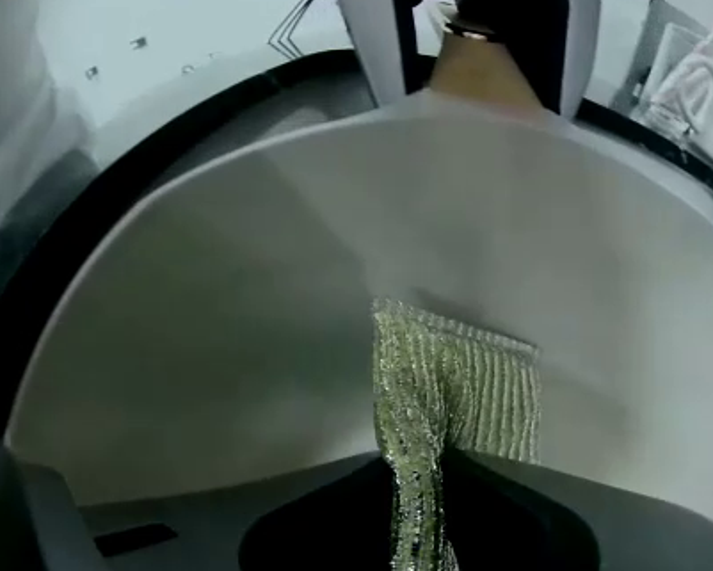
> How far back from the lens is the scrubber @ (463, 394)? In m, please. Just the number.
0.101
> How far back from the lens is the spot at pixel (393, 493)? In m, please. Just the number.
0.079
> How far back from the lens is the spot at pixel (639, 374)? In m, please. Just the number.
0.080
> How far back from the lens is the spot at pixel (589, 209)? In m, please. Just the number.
0.083
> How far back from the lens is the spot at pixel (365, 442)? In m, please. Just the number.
0.117
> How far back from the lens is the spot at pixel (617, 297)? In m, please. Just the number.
0.085
